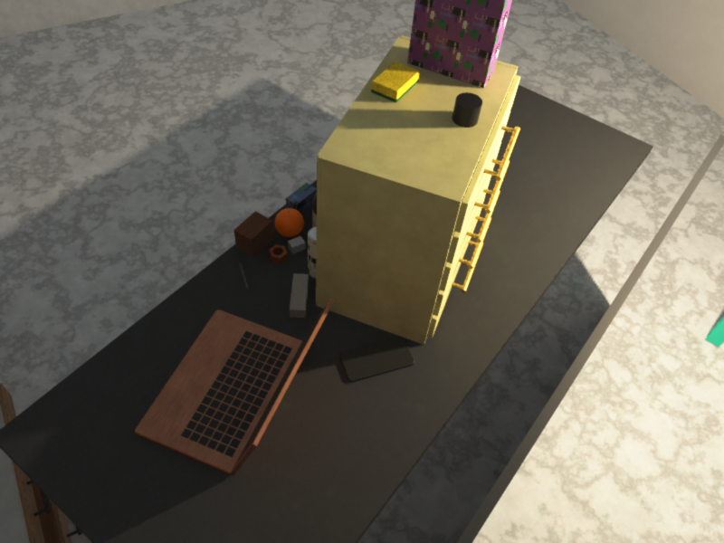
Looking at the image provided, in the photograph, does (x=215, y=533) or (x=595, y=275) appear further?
(x=595, y=275)

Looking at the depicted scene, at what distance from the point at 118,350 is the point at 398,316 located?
60.0 cm

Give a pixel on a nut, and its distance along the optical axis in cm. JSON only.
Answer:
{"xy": [278, 257], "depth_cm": 148.4}

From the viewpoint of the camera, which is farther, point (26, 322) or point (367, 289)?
point (26, 322)

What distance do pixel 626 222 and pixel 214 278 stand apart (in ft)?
6.408

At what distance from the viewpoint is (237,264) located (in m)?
1.489

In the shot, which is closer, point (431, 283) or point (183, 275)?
point (431, 283)

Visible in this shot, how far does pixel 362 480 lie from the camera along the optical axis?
117.9 cm

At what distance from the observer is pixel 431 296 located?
1.247m

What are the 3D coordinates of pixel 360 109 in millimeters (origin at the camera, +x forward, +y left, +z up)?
(1180, 3, 306)

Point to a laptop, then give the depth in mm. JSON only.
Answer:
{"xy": [225, 390], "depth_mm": 1264}

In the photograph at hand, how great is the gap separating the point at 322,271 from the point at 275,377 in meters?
0.243

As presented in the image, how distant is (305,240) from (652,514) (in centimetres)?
136.1

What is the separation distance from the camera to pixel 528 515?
1878 millimetres

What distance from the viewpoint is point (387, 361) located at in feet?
4.384

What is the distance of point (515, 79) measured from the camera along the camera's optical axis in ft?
4.256

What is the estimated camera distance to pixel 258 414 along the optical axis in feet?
4.056

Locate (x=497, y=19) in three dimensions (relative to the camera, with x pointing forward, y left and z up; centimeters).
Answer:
(113.8, -24.7, 46.0)

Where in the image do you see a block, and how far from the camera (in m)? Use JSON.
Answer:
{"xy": [296, 244], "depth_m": 1.507}

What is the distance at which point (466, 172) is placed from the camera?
1.086 meters

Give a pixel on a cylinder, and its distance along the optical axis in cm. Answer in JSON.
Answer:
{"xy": [467, 109], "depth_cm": 113.6}
